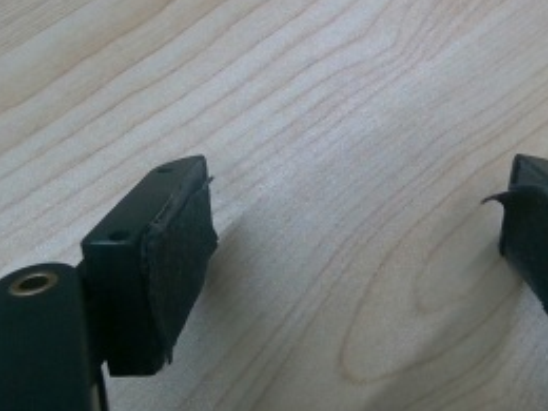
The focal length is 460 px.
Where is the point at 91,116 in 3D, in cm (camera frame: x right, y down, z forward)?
(-4.9, -2.4, 12.9)

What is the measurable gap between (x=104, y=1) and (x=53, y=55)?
0.92 inches

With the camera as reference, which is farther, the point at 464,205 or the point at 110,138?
the point at 110,138

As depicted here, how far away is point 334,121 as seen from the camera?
119 mm

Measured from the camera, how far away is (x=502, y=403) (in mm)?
89

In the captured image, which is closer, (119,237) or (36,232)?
(119,237)

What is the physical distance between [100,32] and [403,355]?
0.123 metres

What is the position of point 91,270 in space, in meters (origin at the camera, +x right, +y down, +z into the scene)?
(-0.026, 0.009, 0.070)

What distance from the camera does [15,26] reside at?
0.145m

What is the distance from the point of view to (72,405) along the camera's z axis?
5.1 cm

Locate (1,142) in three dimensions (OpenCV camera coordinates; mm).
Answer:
(-72, -17, 129)

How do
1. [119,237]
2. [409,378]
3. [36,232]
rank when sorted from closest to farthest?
[119,237], [409,378], [36,232]

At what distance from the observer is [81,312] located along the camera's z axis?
0.210 feet

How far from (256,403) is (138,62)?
97 millimetres

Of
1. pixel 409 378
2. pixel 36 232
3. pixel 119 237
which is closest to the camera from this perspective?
pixel 119 237

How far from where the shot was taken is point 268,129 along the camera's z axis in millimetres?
120

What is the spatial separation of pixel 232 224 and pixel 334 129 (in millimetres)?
36

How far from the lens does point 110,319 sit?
0.235ft

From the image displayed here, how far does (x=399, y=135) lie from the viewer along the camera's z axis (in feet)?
0.376

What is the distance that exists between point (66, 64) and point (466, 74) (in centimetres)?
11.3

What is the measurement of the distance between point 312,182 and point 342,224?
0.013 m

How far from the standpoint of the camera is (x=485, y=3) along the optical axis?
127 millimetres

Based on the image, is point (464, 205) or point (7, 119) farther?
point (7, 119)
